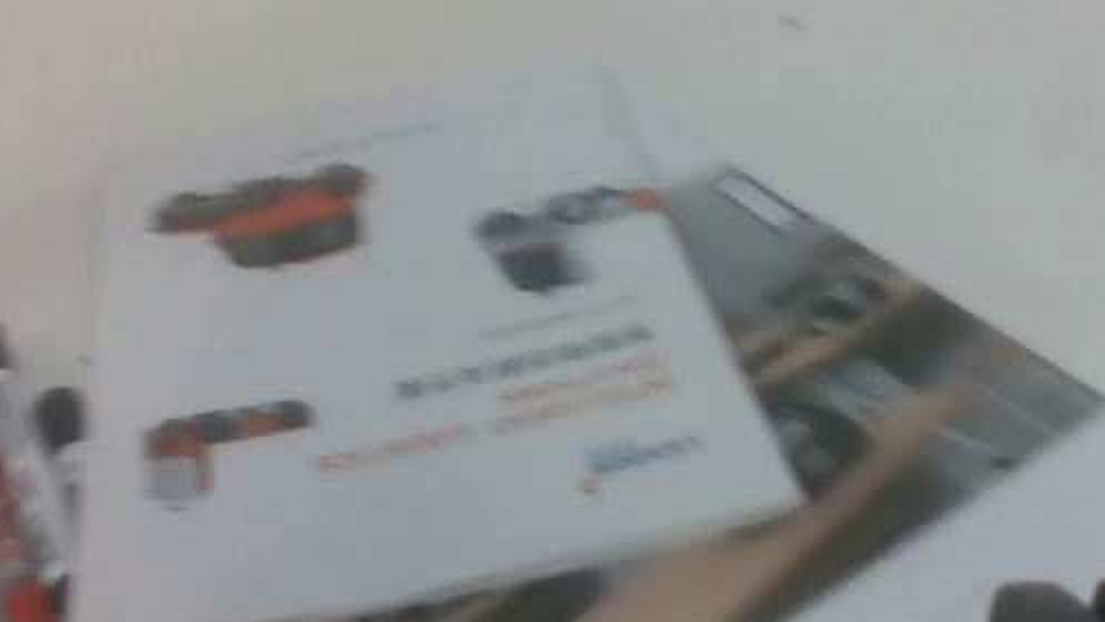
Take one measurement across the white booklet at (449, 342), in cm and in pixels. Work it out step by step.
True size: about 22.4 cm
Opposite edges: (92, 412), (701, 294)
Size in the image = sqrt((701 - 92)^2 + (412 - 294)^2) = 620 px
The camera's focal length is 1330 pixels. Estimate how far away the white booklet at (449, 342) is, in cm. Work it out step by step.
Depth = focal length * true size / size in the image = 1330 * 22.4 / 620 = 48.1 cm
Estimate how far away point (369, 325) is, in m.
0.50
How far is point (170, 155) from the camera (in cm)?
60.2
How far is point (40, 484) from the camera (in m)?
0.45
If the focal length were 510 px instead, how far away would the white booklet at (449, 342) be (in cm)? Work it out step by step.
Depth = focal length * true size / size in the image = 510 * 22.4 / 620 = 18.4 cm
